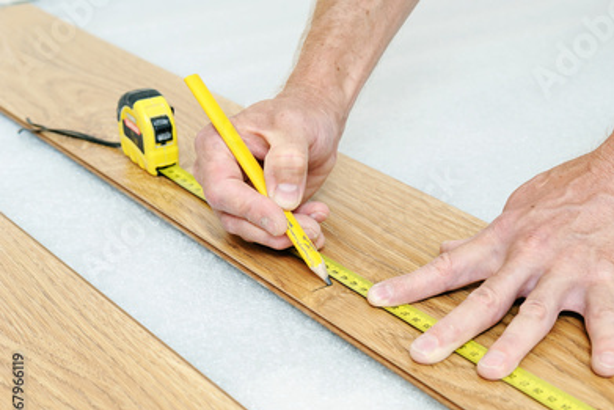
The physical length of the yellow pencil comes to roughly 16 cm.
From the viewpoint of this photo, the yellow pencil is 71 cm away.
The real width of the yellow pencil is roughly 1 cm.
